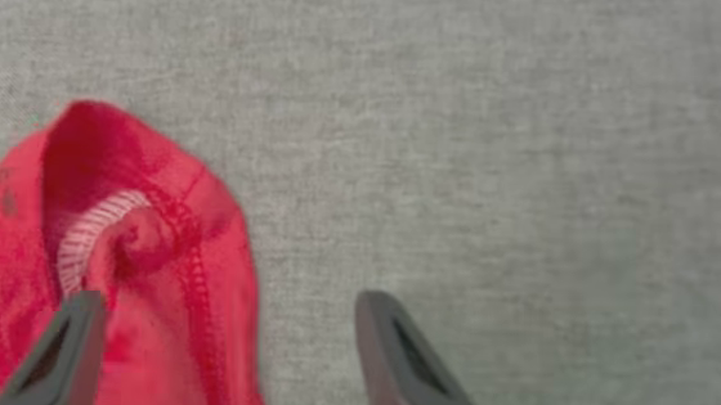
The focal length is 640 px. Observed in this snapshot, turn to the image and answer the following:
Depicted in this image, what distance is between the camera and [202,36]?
159 millimetres

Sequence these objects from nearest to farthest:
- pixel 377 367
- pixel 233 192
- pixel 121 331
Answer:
pixel 377 367
pixel 121 331
pixel 233 192

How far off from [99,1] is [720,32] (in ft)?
0.48

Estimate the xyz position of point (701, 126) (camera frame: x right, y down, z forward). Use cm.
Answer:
(6.7, -1.5, 14.5)

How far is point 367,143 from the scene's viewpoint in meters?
0.15

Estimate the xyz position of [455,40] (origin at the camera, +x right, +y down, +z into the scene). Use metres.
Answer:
(0.020, -0.036, 0.154)

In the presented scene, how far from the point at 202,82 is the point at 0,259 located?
65mm

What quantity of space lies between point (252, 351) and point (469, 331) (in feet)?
0.14

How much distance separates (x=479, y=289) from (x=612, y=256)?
0.03 meters

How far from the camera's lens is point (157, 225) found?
130 millimetres

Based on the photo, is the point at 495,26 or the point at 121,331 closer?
the point at 121,331

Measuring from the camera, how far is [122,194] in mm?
132

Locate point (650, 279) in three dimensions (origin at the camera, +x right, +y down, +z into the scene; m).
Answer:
(0.055, 0.015, 0.134)

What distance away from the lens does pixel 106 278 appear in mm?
121

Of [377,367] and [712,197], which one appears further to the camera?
[712,197]

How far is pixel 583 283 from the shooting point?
0.440 feet

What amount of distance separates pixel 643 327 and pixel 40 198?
122 mm

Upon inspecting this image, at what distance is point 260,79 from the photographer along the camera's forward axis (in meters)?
0.15

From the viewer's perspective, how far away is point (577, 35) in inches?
6.04

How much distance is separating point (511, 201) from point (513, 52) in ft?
0.12

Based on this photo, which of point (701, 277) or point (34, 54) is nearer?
point (701, 277)

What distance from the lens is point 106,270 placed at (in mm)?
122

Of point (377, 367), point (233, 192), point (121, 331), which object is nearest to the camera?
point (377, 367)
